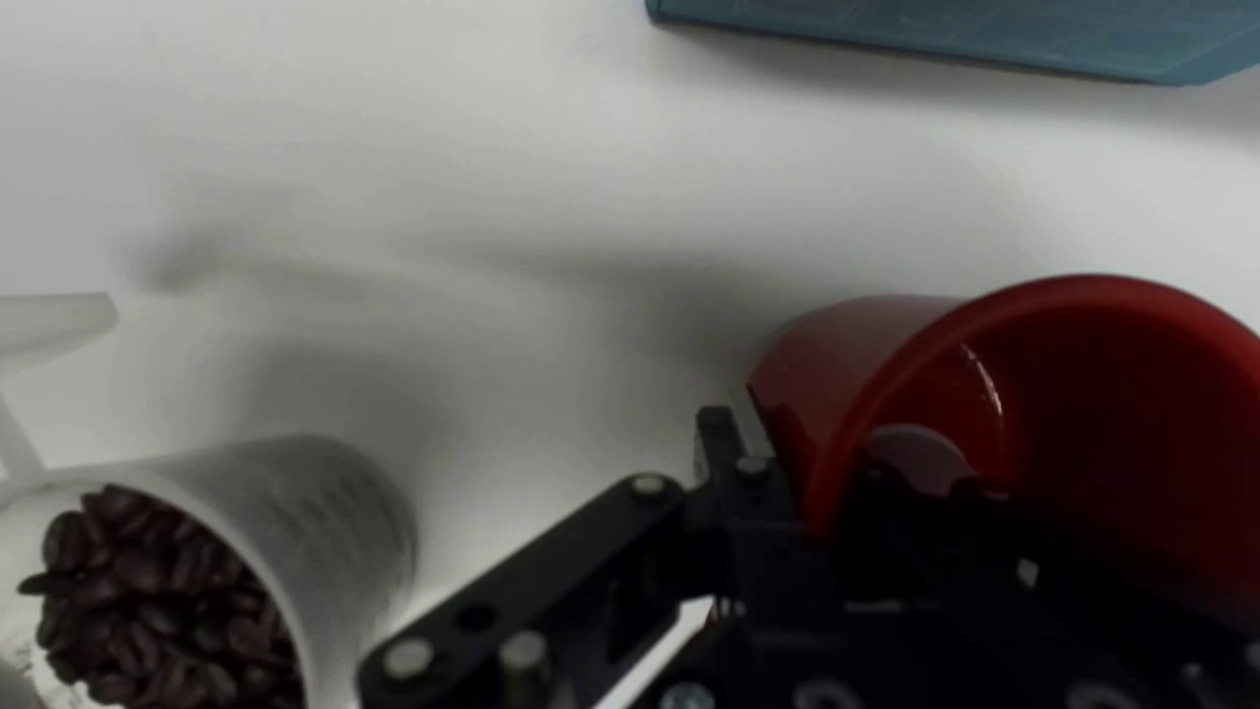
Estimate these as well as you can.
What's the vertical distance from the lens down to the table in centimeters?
20.7 cm
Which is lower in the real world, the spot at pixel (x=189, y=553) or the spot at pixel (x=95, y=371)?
the spot at pixel (x=95, y=371)
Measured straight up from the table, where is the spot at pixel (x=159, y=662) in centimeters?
5.1 cm
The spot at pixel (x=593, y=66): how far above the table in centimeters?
0.0 cm
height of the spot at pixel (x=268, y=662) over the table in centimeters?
4.8 cm
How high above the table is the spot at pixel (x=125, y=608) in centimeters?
5.1 cm
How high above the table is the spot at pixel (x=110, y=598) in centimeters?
5.3 cm
